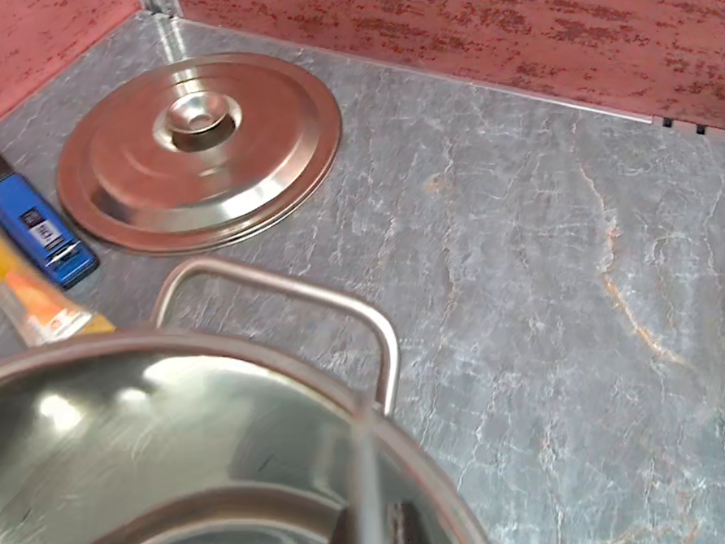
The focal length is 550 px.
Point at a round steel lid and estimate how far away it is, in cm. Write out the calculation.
Pixel: (203, 147)
Edge pixels: (58, 192), (339, 116)
Size in the image = √((339 − 58)² + (192 − 116)²) = 291 px
Real size ≈ 26.0 cm
Distance = focal length × real size ÷ size in the image = 550 × 26.0 ÷ 291 = 49.1 cm
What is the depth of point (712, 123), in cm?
57.4
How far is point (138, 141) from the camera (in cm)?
50.7
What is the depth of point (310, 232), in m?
0.449
